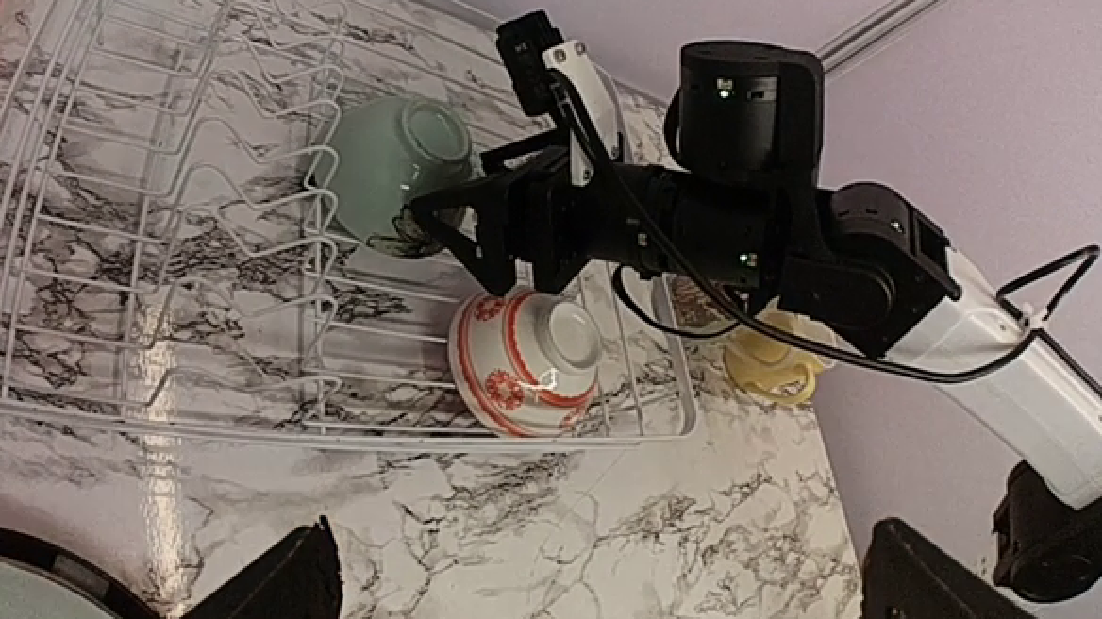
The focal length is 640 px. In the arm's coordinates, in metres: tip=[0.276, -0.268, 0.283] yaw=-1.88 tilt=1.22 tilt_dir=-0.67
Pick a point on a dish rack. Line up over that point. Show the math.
Dish rack: pixel (176, 289)
Spot straight below the gripper: (222, 582)
Gap right in the picture ≈ -0.064 m
Gap up in the picture ≈ 0.150 m
Picture right, in the arm's axes = (cos(yaw), sin(yaw)) = (cos(-1.88), sin(-1.88)) = (-0.304, -0.953)
Picture up, in the arm's axes = (-sin(yaw), cos(yaw)) = (0.953, -0.304)
Move = gap right · picture right + gap up · picture up = -0.064 · (-0.304, -0.953) + 0.150 · (0.953, -0.304) = (0.162, 0.015) m
New position = tip + move = (0.276, -0.268) + (0.162, 0.015) = (0.438, -0.253) m
Length of the move = √(0.162² + 0.015²) = 0.163 m
Lined up before the move (within 0.02 m)? 0.163 ≥ 0.02, so no
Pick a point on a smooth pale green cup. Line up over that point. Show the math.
Smooth pale green cup: pixel (402, 148)
Spot straight below the gripper: (222, 582)
Gap right in the picture ≈ 0.025 m
Gap up in the picture ≈ 0.253 m
Picture right, in the arm's axes = (cos(yaw), sin(yaw)) = (cos(-1.88), sin(-1.88)) = (-0.304, -0.953)
Picture up, in the arm's axes = (-sin(yaw), cos(yaw)) = (0.953, -0.304)
Move = gap right · picture right + gap up · picture up = 0.025 · (-0.304, -0.953) + 0.253 · (0.953, -0.304) = (0.234, -0.101) m
New position = tip + move = (0.276, -0.268) + (0.234, -0.101) = (0.510, -0.369) m
Length of the move = √(0.234² + (-0.101)²) = 0.255 m
Lined up before the move (within 0.02 m)? 0.255 ≥ 0.02, so no
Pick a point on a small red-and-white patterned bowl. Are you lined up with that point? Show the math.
Small red-and-white patterned bowl: pixel (525, 351)
Spot straight below the gripper: (222, 582)
Gap right in the picture ≈ 0.135 m
Gap up in the picture ≈ 0.161 m
Picture right, in the arm's axes = (cos(yaw), sin(yaw)) = (cos(-1.88), sin(-1.88)) = (-0.304, -0.953)
Picture up, in the arm's axes = (-sin(yaw), cos(yaw)) = (0.953, -0.304)
Move = gap right · picture right + gap up · picture up = 0.135 · (-0.304, -0.953) + 0.161 · (0.953, -0.304) = (0.112, -0.178) m
New position = tip + move = (0.276, -0.268) + (0.112, -0.178) = (0.388, -0.446) m
Length of the move = √(0.112² + (-0.178)²) = 0.210 m
Lined up (within 0.02 m)? 0.210 ≥ 0.02, so no
